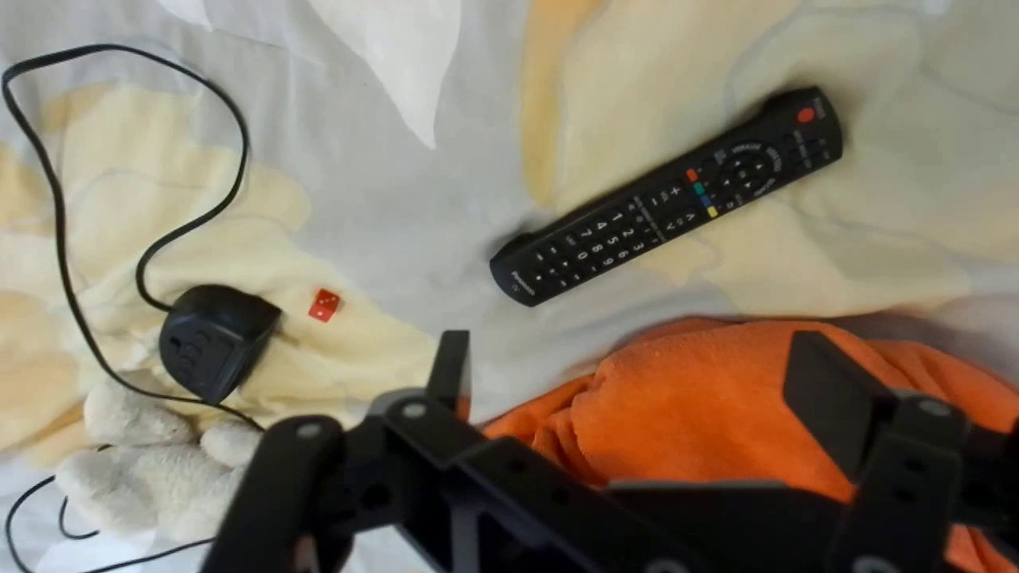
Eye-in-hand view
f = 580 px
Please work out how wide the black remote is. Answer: roughly 1.7 in
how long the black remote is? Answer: About 8.3 in, I think.
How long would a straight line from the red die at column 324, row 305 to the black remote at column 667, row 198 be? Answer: approx 9.5 in
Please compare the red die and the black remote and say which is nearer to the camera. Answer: the black remote
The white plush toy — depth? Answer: It's 18.7 in away.
